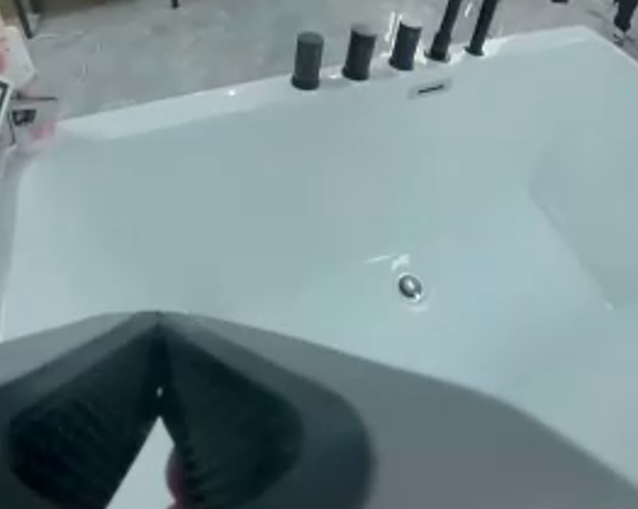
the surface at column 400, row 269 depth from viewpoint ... 96.3 cm
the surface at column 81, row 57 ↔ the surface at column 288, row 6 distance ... 127.2 cm
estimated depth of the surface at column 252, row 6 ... 183.6 cm
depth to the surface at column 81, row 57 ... 139.2 cm
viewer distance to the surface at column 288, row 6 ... 189.5 cm
